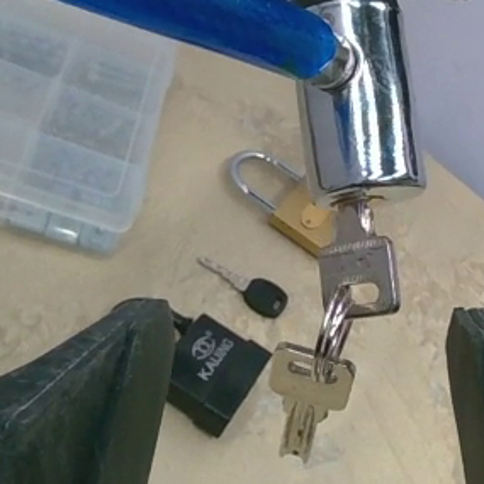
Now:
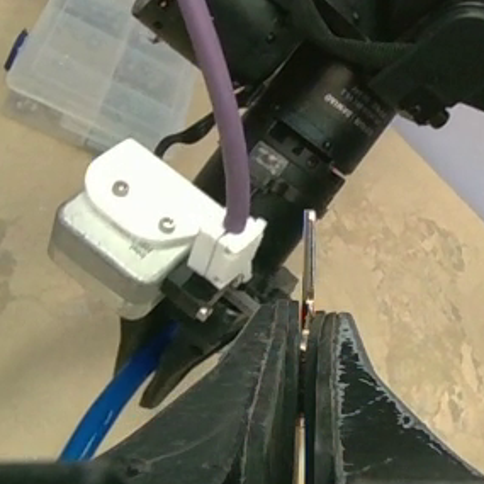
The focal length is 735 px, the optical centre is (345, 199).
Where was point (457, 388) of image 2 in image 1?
out of view
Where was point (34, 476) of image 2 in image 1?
on the gripper
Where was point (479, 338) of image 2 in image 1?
out of view
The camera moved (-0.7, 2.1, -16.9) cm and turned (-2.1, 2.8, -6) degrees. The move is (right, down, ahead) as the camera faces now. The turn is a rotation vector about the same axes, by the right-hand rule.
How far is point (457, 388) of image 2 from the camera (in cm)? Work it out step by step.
Same point in image 1: out of view, so can't triangulate
Depth: about 66.5 cm
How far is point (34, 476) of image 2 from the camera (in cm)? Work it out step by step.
Same point in image 1: it moves with the camera, so can't triangulate
Depth: about 3.3 cm
